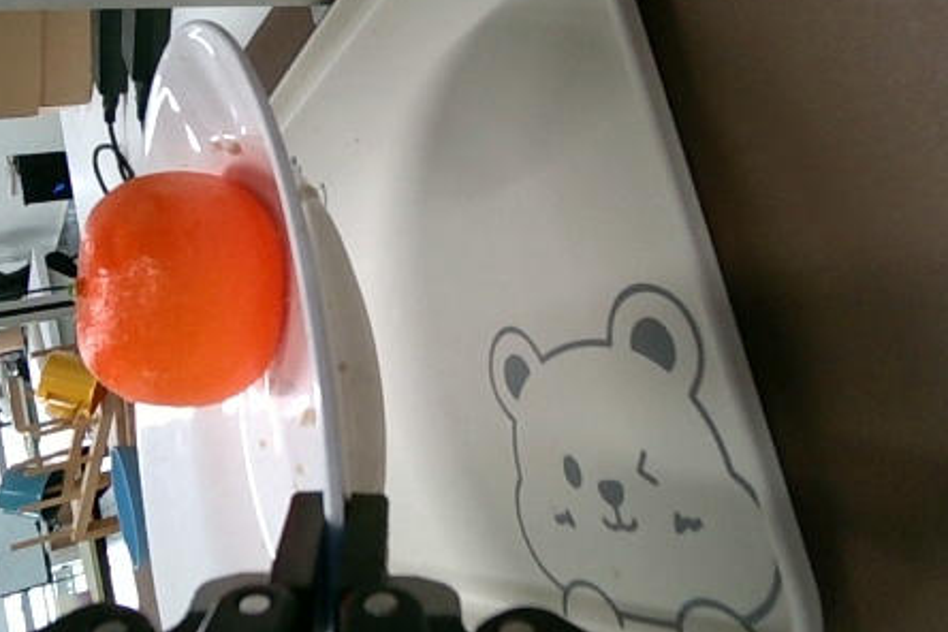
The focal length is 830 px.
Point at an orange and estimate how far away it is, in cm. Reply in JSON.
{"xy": [182, 250], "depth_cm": 21.2}
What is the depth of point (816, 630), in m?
0.188
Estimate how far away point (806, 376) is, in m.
0.190
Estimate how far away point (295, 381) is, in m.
0.226
